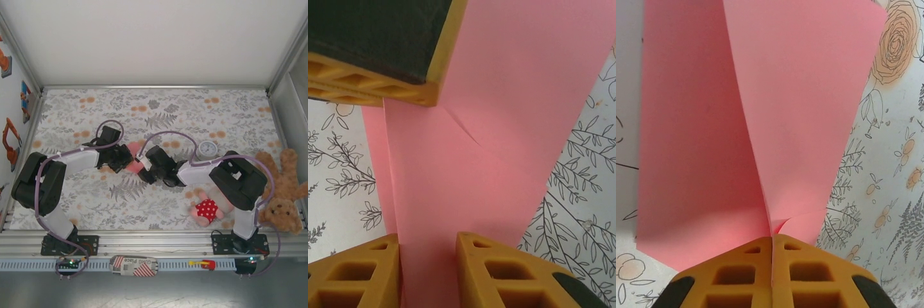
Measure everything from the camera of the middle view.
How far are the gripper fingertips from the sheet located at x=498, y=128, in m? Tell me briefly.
0.056 metres.
